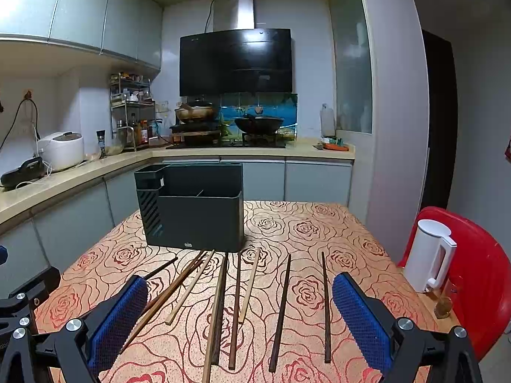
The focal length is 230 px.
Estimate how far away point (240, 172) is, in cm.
42.7
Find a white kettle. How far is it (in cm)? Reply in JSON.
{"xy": [425, 270], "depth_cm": 55.3}
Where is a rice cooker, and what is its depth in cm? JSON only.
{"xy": [60, 149], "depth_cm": 89.3}
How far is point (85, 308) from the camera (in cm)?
28.0
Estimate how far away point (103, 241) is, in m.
0.485
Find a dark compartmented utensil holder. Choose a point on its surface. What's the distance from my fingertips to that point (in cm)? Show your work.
Where the fingertips would meet: pixel (242, 276), depth ≈ 12.9 cm
Dark compartmented utensil holder: pixel (191, 205), depth ≈ 41.9 cm
Forward = object depth − fingertip depth = 41.9 − 12.9 = 29.0 cm
Right of the fingertips ≈ -9.2 cm
Down from the fingertips ≈ -5.2 cm
Straight-line distance = √(forward² + right² + down²) = √(29.0² + (-9.2)² + (-5.2)²) = 30.9 cm
